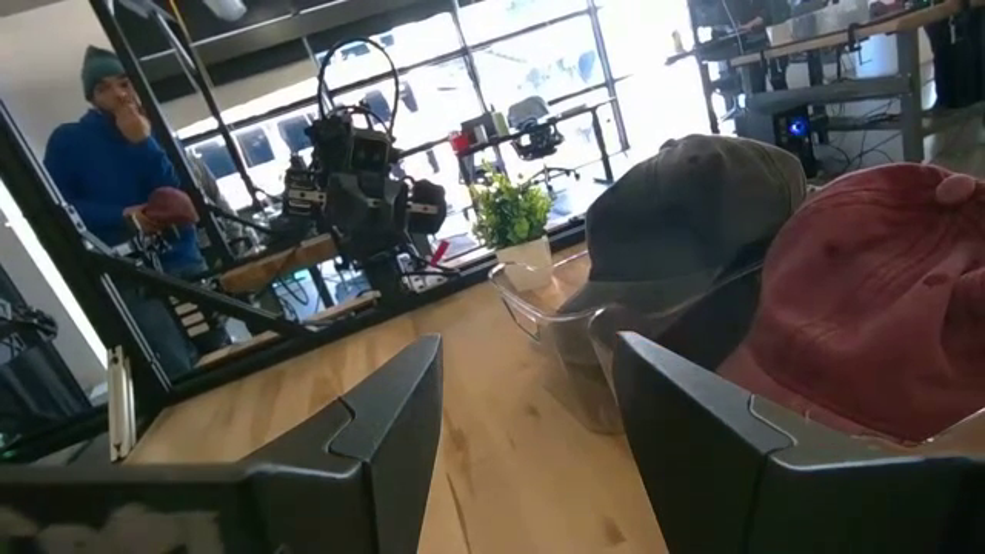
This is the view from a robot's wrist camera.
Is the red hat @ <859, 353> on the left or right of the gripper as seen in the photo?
right
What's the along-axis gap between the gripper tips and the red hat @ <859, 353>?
11.9 cm
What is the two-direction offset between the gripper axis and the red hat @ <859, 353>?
right by 16.9 cm and down by 6.4 cm
